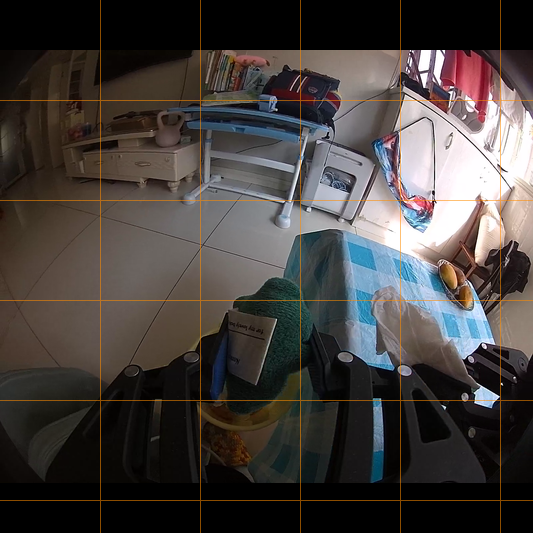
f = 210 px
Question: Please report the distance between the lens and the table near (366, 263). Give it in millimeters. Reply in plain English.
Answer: From the viewpoint of this photo, the table near (366, 263) is 327 millimetres away.

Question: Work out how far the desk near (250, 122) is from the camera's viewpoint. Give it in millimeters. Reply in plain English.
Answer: From the viewpoint of this photo, the desk near (250, 122) is 804 millimetres away.

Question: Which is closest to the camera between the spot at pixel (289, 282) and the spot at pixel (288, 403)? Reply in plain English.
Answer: Between the spot at pixel (289, 282) and the spot at pixel (288, 403), the one closer to the camera is the spot at pixel (289, 282).

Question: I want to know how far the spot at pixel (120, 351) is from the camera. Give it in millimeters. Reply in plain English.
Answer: The photo places the spot at pixel (120, 351) at a depth of 503 millimetres.

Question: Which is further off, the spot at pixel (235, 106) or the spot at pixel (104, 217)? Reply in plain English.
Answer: Between the spot at pixel (235, 106) and the spot at pixel (104, 217), the greater distance from the camera belongs to the spot at pixel (104, 217).

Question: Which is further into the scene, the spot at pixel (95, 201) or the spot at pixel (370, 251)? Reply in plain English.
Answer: Of the spot at pixel (95, 201) and the spot at pixel (370, 251), the one farther from the camera is the spot at pixel (95, 201).

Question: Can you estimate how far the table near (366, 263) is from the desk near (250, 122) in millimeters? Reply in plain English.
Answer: The actual distance between the desk near (250, 122) and the table near (366, 263) is close to 866 millimetres.

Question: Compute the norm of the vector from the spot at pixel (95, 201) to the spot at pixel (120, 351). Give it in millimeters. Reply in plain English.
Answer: The segment joining the spot at pixel (95, 201) and the spot at pixel (120, 351) has a length of 1185 millimetres.

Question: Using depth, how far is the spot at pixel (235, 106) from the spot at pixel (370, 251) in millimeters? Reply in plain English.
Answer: The segment joining the spot at pixel (235, 106) and the spot at pixel (370, 251) has a length of 918 millimetres.

